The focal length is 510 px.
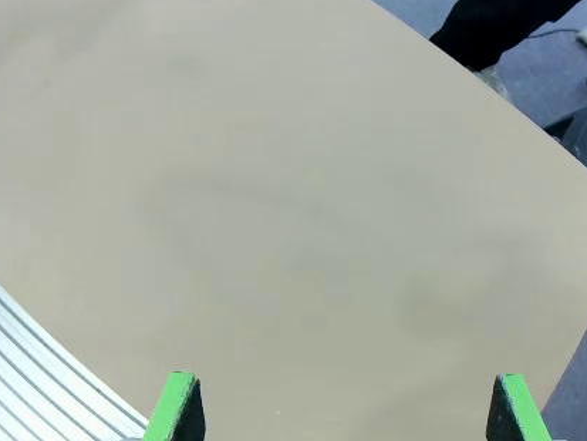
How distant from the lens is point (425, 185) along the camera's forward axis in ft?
2.026

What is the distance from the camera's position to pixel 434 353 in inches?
22.42

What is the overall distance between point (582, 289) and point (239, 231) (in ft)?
1.474

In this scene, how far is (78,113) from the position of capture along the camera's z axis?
23.76 inches

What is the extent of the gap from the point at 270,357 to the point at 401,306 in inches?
6.32

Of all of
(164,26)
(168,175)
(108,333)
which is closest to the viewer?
(108,333)

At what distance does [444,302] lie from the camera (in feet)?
1.919

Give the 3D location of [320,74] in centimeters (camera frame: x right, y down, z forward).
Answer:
(3.2, -18.6, 64.1)

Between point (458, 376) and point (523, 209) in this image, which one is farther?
point (523, 209)

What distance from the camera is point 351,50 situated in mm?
654

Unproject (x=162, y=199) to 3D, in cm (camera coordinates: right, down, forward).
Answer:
(-15.2, -2.4, 58.6)

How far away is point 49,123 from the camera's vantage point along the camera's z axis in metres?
0.597

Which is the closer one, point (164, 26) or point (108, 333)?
point (108, 333)

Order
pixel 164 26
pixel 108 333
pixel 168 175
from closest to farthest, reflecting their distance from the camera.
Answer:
pixel 108 333
pixel 168 175
pixel 164 26

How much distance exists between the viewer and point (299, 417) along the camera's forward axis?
0.542 metres

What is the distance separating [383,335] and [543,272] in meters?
0.230

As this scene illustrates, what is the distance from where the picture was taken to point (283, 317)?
566mm

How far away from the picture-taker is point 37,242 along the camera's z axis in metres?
0.563

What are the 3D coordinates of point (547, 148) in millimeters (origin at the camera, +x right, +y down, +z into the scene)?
(350, -102, 650)

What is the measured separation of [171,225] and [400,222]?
26.7 centimetres

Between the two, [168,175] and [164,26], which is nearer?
[168,175]

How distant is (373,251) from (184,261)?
21.7cm

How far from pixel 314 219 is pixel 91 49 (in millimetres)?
372
